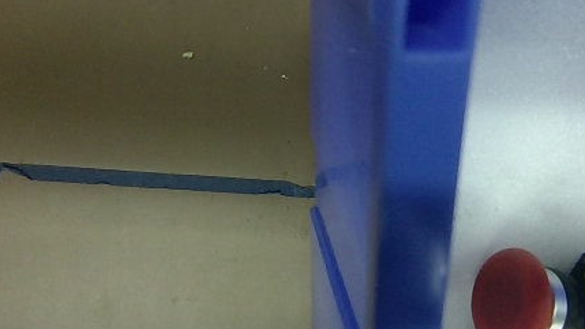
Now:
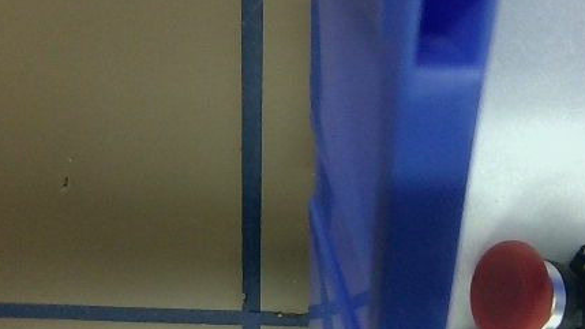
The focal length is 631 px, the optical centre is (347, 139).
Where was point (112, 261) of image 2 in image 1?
out of view
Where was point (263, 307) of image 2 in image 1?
out of view
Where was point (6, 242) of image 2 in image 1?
out of view
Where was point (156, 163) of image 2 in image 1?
out of view
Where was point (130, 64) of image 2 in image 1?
out of view
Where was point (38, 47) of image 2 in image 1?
out of view
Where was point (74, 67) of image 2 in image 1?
out of view
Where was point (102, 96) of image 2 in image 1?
out of view
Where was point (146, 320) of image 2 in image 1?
out of view
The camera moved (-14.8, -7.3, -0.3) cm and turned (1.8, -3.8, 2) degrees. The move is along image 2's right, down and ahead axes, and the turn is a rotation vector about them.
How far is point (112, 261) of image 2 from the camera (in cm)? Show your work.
Match in image 1: out of view, so can't triangulate
Depth by eye ≈ 34.6 cm
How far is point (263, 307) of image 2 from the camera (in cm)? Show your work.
Match in image 1: out of view, so can't triangulate
Depth by eye ≈ 36.2 cm
